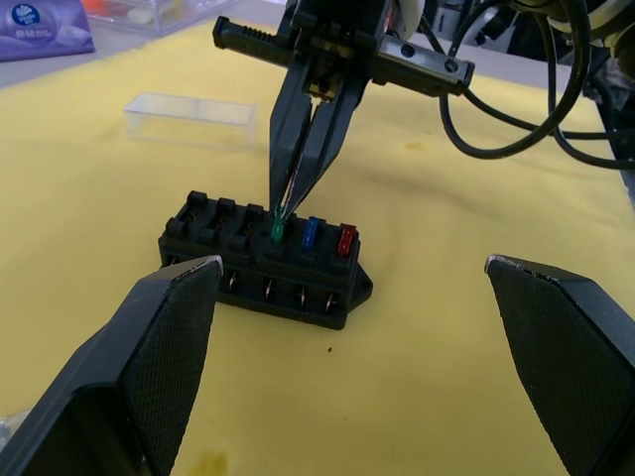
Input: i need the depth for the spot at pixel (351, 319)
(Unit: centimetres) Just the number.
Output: 18.9
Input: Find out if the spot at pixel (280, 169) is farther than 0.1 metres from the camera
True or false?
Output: true
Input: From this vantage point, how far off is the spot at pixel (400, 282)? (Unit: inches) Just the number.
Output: 8.3
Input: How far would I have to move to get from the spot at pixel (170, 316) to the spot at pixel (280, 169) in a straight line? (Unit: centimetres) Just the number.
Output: 11.2
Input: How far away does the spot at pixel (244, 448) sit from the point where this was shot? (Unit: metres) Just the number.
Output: 0.139
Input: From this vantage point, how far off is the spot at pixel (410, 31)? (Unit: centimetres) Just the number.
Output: 18.3
